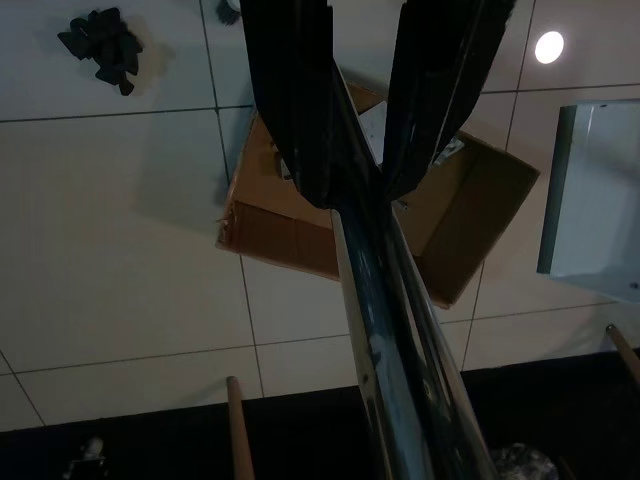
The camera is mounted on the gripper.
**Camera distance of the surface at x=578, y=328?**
98.9 cm

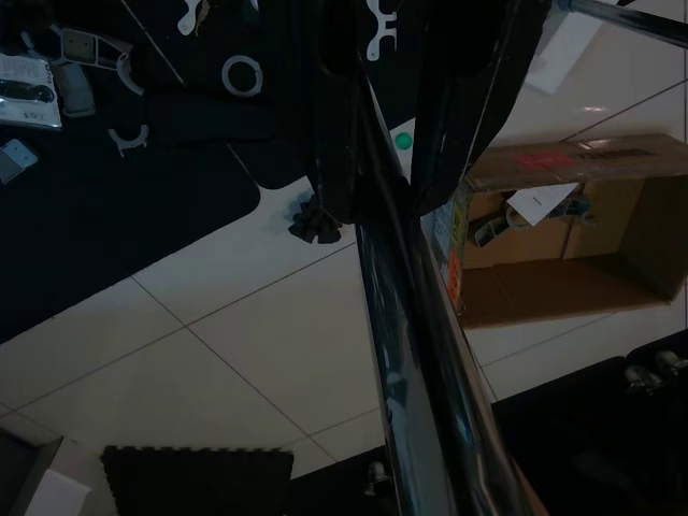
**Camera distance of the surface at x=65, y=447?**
110.2 cm

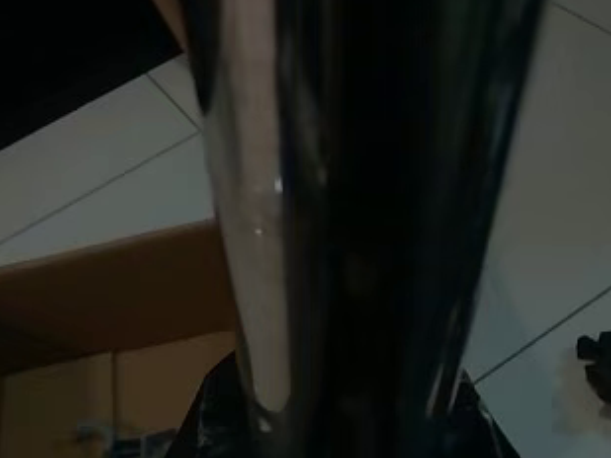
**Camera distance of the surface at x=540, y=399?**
75.7 cm

